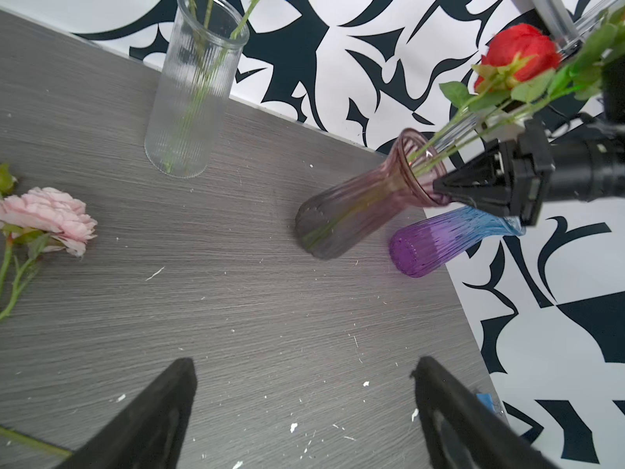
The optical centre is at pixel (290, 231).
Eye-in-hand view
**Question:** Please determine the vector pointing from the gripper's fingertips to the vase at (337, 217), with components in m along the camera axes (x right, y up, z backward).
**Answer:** [0.054, 0.061, -0.295]

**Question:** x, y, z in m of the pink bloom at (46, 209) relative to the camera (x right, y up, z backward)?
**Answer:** [-0.226, 0.012, -0.231]

